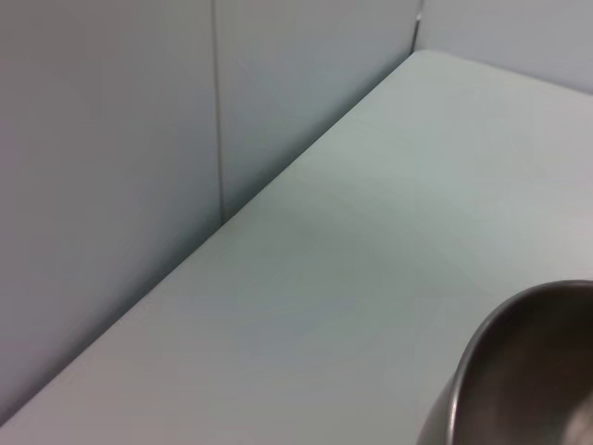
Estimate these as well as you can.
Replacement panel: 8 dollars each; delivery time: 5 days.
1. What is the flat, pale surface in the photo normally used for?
Placing objects on
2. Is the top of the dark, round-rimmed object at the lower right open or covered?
Open
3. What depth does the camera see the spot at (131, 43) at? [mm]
320 mm
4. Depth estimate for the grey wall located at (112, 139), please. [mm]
341 mm
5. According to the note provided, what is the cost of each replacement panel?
Each replacement panel costs 8 dollars.
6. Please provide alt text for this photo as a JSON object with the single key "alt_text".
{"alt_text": "A dark, round-rimmed object at the lower right of a pale flat surface bordered by grey panels."}
